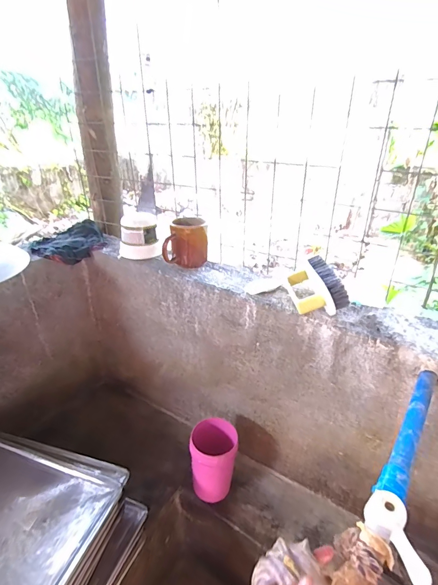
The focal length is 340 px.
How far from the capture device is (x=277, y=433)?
2.160 feet

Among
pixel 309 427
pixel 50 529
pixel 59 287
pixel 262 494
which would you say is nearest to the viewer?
pixel 50 529

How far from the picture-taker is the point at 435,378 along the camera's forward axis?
1.442 feet

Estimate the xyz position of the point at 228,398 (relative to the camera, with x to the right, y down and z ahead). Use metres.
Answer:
(0.020, 0.219, 0.693)

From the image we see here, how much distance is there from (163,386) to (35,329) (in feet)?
1.03

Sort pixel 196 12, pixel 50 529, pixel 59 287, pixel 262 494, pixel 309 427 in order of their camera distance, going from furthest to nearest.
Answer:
pixel 196 12 → pixel 59 287 → pixel 262 494 → pixel 309 427 → pixel 50 529

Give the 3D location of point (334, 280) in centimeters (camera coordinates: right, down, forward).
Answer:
(17.0, -1.7, 49.6)

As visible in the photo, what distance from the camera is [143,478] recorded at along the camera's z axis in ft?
2.35

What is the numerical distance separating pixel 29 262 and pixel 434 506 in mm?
827

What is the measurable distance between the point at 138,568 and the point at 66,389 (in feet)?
1.38

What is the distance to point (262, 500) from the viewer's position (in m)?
0.66

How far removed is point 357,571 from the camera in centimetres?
28.6

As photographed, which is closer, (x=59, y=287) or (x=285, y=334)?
(x=285, y=334)

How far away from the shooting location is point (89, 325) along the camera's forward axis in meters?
0.85

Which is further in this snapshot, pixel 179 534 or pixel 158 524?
pixel 179 534

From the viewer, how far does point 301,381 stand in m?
0.58

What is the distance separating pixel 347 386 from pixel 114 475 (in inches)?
16.64

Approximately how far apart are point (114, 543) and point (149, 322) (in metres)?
0.40

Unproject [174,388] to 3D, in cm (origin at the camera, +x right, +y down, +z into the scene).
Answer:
(-10.3, 22.4, 78.8)

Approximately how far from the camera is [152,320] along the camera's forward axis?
730 millimetres

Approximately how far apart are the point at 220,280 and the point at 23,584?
0.52 metres

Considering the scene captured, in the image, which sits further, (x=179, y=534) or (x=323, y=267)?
(x=179, y=534)

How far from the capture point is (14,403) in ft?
2.42
